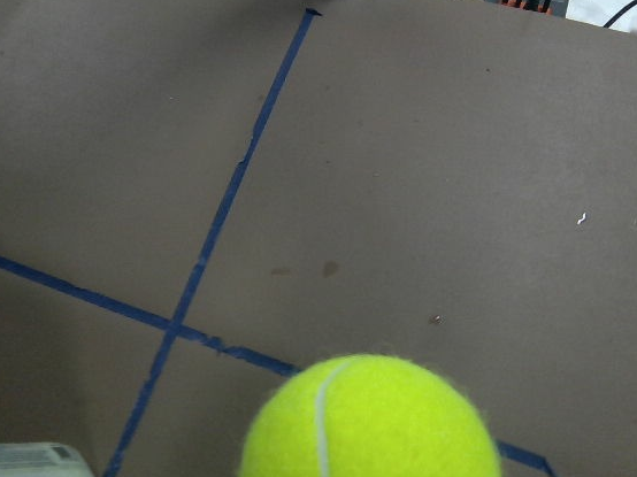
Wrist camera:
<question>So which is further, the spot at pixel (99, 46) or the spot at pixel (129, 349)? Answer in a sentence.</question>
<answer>It's the spot at pixel (99, 46).</answer>
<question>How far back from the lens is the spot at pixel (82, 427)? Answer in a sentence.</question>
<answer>It's about 16.8 in away.</answer>
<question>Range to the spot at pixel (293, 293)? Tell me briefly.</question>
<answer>Close to 17.6 in.</answer>
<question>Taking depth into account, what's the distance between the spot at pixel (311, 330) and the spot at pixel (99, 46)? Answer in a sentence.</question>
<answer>It's about 14.6 in.</answer>
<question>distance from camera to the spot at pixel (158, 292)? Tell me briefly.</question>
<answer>Somewhere near 18.0 in.</answer>
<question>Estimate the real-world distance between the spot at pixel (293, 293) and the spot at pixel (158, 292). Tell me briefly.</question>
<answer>Roughly 4.6 in.</answer>
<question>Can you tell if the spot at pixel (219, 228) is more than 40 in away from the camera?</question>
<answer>No.</answer>
